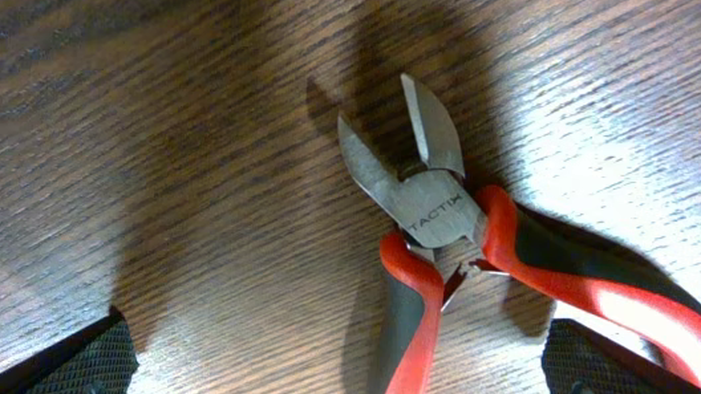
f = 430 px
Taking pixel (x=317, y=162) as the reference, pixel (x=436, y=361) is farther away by three centimetres.
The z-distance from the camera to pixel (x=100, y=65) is seven centimetres.
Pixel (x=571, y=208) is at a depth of nine centimetres.
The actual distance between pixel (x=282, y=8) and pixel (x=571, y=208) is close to seven centimetres.
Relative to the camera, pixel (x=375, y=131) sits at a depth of eight centimetres.
